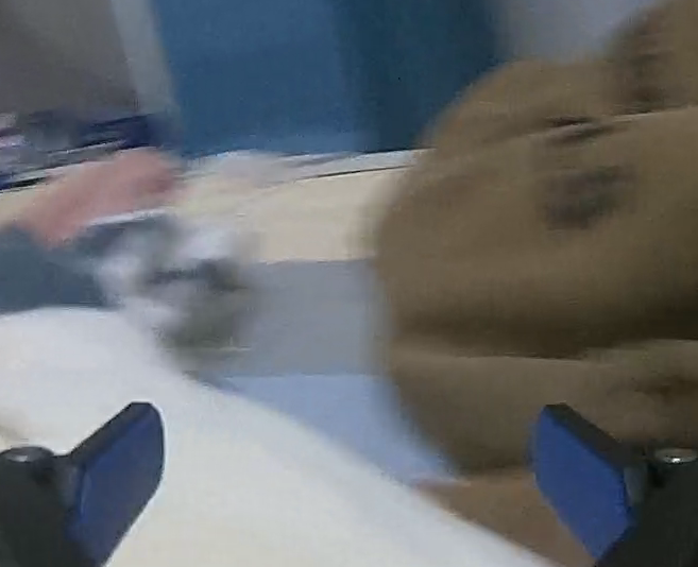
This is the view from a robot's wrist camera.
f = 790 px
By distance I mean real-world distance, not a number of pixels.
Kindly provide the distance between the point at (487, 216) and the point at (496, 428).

Estimated: 12.5 cm.

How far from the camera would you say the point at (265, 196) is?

It's about 73.9 cm away.

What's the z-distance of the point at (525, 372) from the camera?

I'd estimate 32.8 cm.

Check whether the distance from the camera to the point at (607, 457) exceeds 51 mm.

yep

